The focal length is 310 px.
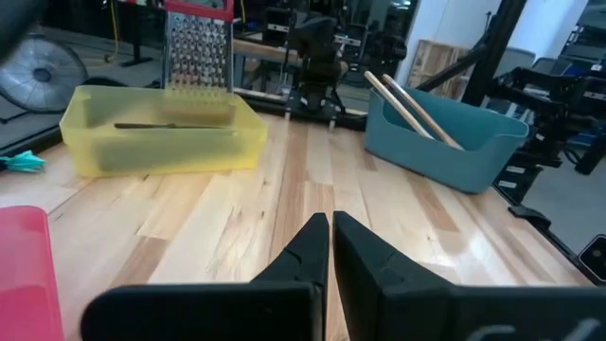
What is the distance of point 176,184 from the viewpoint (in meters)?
0.404

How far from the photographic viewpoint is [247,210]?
381 mm

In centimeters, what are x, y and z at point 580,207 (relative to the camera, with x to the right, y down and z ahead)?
(245.6, 30.7, 269.9)

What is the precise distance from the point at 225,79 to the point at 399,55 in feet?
4.880

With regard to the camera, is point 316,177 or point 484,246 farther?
point 316,177

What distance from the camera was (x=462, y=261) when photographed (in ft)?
1.211

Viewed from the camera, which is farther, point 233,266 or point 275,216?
point 275,216

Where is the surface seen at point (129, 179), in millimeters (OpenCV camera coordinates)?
(-226, 8, 392)

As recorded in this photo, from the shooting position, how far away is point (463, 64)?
67.2 cm

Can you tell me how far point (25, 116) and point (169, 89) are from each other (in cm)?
254.5

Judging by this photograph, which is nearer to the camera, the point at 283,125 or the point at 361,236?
the point at 361,236

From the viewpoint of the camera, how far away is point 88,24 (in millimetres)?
4343

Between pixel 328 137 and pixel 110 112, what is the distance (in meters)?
0.403

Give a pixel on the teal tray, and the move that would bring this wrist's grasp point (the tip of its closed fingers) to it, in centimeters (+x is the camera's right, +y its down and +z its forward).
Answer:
[454, 155], offset (24.4, -4.9, 40.8)

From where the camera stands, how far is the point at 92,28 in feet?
14.335

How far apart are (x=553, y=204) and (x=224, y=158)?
10.541 feet

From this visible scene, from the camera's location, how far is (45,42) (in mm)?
2146

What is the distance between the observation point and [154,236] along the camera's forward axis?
1.025ft
